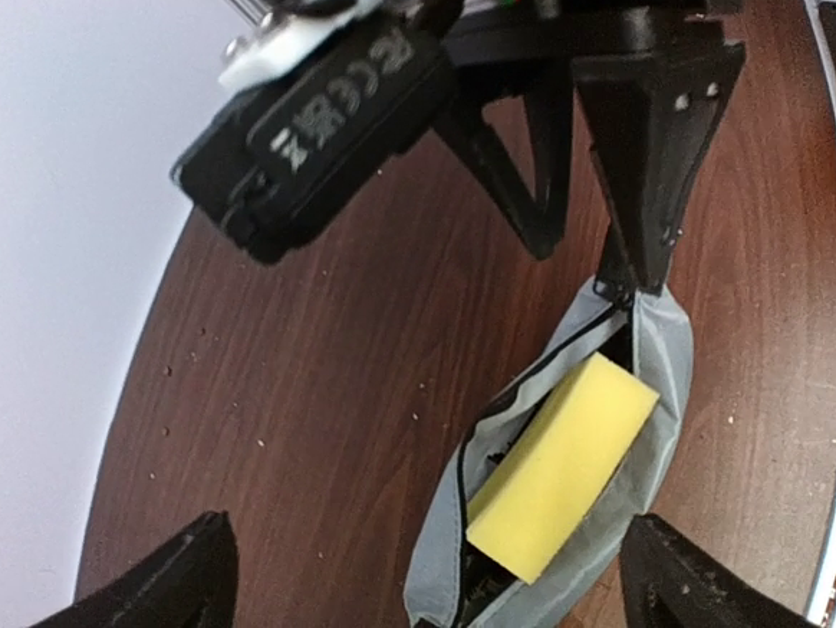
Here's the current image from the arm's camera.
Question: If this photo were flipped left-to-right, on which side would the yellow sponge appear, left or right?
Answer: Left

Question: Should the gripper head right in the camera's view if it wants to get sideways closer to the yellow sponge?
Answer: Yes

